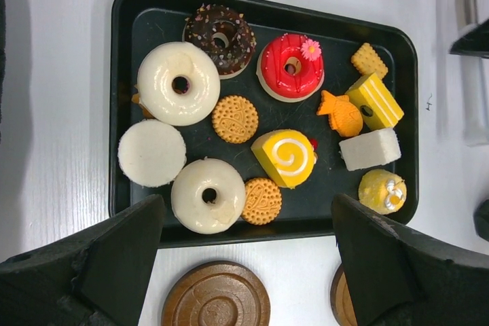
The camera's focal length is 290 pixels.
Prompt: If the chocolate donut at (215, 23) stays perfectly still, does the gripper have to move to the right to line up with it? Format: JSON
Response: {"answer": false}

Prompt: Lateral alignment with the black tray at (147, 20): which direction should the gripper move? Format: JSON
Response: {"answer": "left"}

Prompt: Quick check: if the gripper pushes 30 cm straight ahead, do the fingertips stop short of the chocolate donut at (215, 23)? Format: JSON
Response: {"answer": false}

